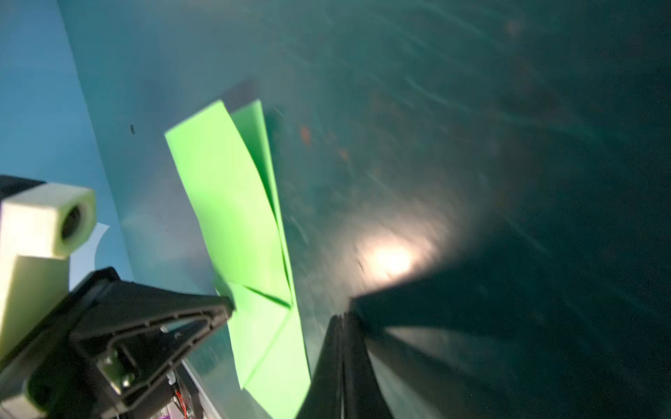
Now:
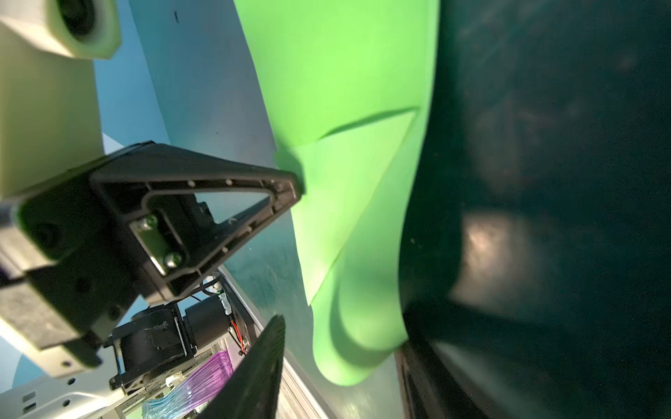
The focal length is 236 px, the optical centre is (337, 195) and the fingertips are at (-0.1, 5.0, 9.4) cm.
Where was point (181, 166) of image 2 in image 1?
[138, 311]
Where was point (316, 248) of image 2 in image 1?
[246, 348]
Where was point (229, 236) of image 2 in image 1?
[175, 352]
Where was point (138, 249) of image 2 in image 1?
[100, 378]
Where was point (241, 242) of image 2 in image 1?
[184, 354]
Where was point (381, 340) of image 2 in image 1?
out of view
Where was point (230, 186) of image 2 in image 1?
[177, 318]
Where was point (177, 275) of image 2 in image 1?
[131, 391]
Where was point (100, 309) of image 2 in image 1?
out of view
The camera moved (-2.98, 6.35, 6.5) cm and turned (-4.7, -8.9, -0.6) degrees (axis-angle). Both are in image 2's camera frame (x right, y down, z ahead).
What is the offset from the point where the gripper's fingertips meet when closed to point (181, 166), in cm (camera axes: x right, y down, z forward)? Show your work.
Same point in image 1: (138, 311)
Lens distortion: small, but non-square pixels can throw off triangulation
Depth ≈ 10.1 cm
Right of the camera = (x - centre x) · depth / focal length = (181 - 337) · 10.1 / 236 = -6.7 cm
Down from the camera = (y - centre y) · depth / focal length = (166 - 195) · 10.1 / 236 = -1.2 cm
Offset = (right, down, depth) - fingertips = (-6.7, -1.2, 10.1) - (-0.1, 5.0, 9.4) = (-6.6, -6.2, 0.7) cm
Would the fingertips close on that exact spot? no
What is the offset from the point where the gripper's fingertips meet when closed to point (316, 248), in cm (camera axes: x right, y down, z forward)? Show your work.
Same point in image 1: (246, 348)
Lens distortion: small, but non-square pixels can throw off triangulation
Depth ≈ 12.6 cm
Right of the camera ≈ -1.1 cm
Down from the camera ≈ 2.6 cm
Offset = (right, down, depth) - fingertips = (-1.1, 2.6, 12.6) - (-0.1, 5.0, 9.4) = (-1.0, -2.4, 3.2) cm
Would the fingertips close on that exact spot? no
